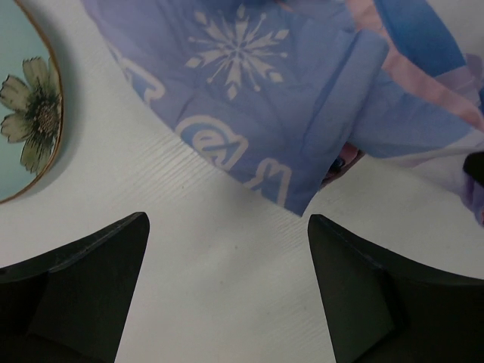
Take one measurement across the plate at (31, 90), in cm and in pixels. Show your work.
Physical span ≈ 14.2 cm
Opposite edges: (31, 19), (31, 187)
Span in pixels = 187 - 19 = 168 px
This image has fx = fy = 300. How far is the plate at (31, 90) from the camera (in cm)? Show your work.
Distance = focal length * physical span / span in pixels = 300 * 14.2 / 168 = 25.4 cm
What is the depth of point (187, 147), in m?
0.260
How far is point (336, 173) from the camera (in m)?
0.252
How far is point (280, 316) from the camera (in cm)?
28.5
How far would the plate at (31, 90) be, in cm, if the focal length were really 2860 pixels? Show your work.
Distance = focal length * physical span / span in pixels = 2860 * 14.2 / 168 = 241.7 cm
